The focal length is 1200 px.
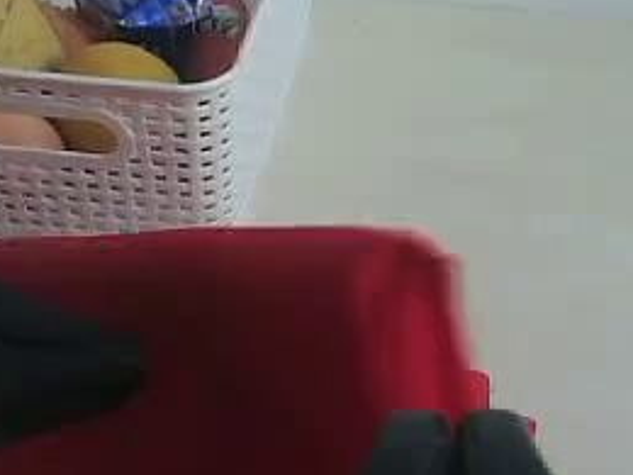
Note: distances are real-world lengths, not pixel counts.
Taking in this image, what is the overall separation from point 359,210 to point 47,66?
14.4 centimetres

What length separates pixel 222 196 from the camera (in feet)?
1.55

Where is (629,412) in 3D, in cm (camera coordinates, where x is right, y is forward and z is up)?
(11.1, 42.3, -6.3)

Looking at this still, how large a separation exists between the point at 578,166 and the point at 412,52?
113 mm

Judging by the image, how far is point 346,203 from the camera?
0.51 m

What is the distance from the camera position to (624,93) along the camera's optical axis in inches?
22.01

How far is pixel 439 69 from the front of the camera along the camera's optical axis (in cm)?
57.7

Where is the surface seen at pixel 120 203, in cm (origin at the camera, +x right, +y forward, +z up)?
(-7.5, 47.7, 1.4)

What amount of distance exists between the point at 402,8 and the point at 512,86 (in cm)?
8.5

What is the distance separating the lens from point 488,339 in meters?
0.45

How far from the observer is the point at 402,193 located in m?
0.51

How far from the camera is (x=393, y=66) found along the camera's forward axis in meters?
0.58

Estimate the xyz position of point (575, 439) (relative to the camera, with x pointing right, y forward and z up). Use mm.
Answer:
(90, 415, -70)

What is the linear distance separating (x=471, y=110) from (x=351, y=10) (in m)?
0.10

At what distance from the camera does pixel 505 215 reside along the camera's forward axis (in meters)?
0.50

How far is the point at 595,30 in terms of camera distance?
59.8 cm
